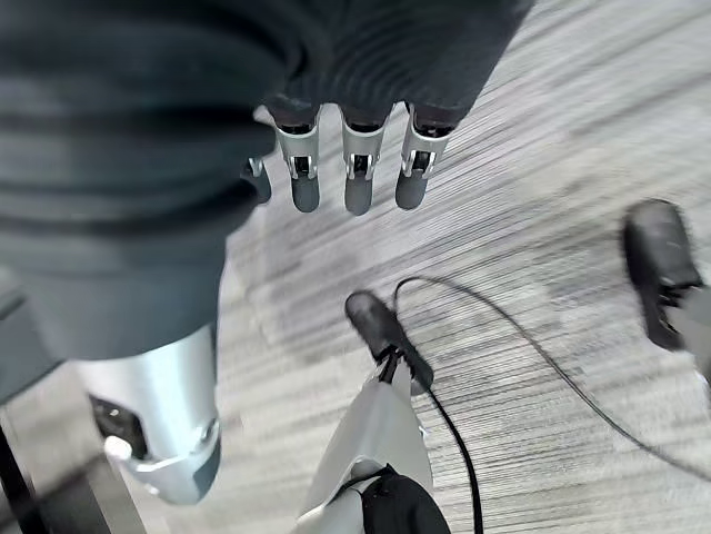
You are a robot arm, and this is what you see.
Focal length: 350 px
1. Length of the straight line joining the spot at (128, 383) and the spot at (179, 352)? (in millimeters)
13
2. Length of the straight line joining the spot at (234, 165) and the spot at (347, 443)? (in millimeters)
214
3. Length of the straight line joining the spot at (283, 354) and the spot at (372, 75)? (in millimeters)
601
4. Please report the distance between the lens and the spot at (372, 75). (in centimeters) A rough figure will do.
7
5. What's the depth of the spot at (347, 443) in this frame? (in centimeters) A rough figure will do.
23
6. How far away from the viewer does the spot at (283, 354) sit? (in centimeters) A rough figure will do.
64
